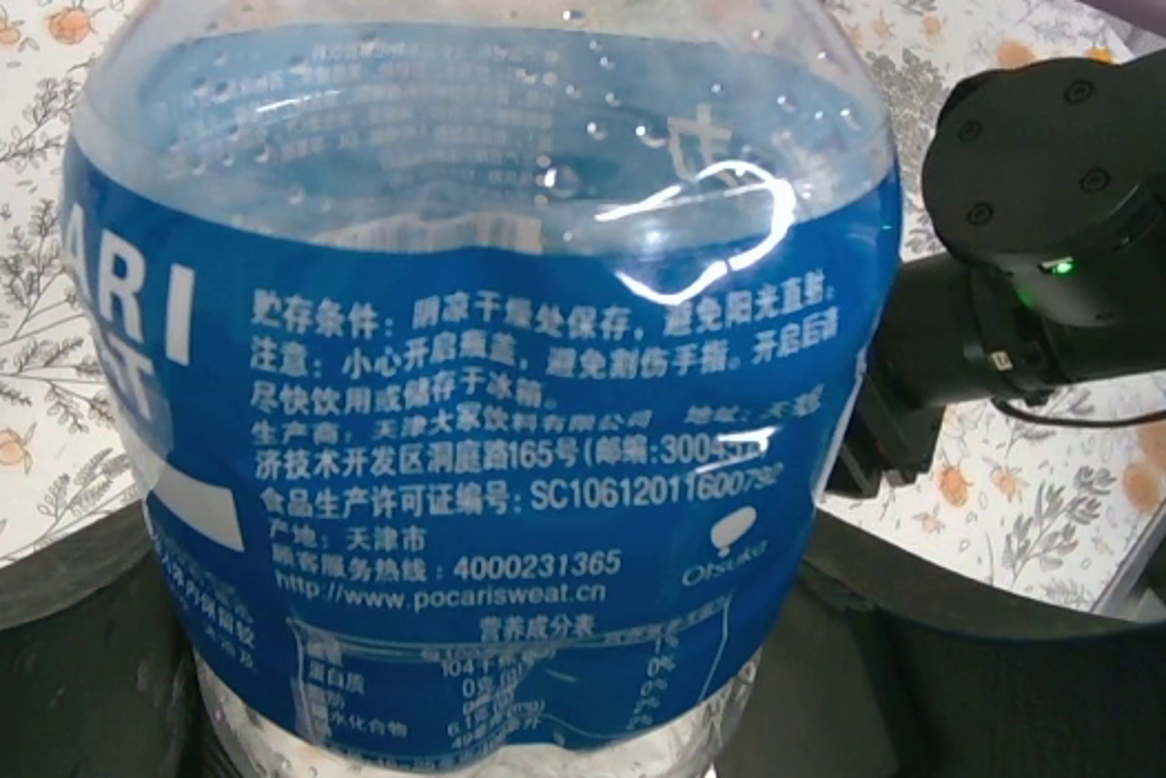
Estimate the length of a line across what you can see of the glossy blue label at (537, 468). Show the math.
Physical span ≈ 5.4 cm
Edges: (133, 451), (819, 481)
Apparent span = √((819 - 133)² + (481 - 451)²) = 687 px
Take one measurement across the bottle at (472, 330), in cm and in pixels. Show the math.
Physical span ≈ 5.7 cm
Edges: (94, 330), (872, 330)
Apparent span = 872 - 94 = 778 px
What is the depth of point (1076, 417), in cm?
51.1
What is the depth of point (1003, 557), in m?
0.462
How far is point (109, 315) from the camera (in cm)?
6.1
